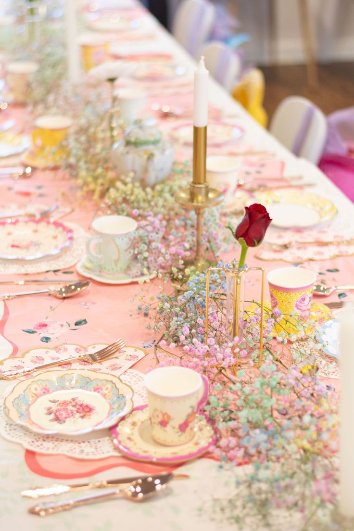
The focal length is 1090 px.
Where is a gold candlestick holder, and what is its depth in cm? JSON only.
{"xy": [199, 194], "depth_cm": 176.2}
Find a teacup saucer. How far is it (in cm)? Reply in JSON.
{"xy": [153, 450], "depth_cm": 144.5}
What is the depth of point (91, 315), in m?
1.789
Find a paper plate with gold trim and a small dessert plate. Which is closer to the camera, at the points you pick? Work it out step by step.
Paper plate with gold trim: at (296, 208), depth ≈ 221.5 cm
Small dessert plate: at (68, 402), depth ≈ 153.9 cm
Compare the depths: 153.9 < 221.5
Answer: small dessert plate
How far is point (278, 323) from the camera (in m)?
1.629
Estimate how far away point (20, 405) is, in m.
1.529
